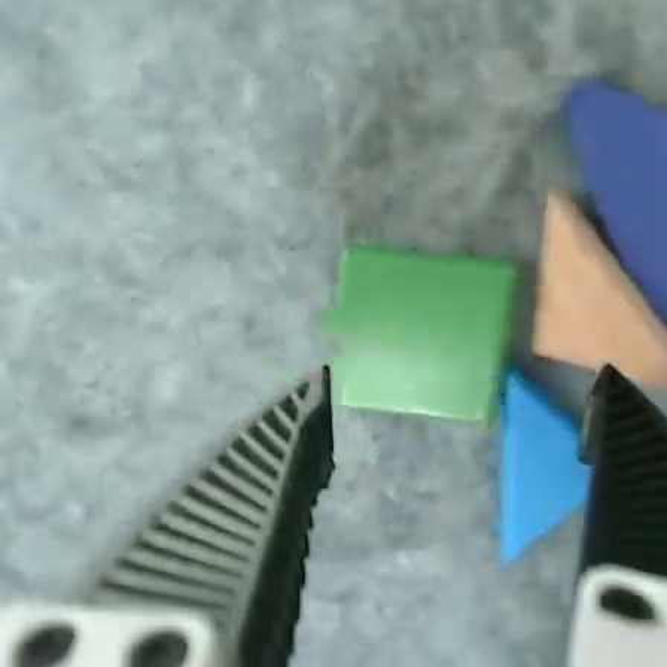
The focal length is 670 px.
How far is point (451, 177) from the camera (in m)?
0.13
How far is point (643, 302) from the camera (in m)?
0.12
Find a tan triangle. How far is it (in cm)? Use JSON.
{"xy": [594, 320], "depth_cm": 12.0}
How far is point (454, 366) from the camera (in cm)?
12.9
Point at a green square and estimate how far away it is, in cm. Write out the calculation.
Pixel: (423, 320)
Opposite edges: (327, 323), (506, 342)
Size in the image = √((506 - 327)² + (342 - 323)²) = 180 px
Physical size ≈ 3.4 cm
Depth = focal length · physical size / size in the image = 670 · 3.4 / 180 = 12.7 cm
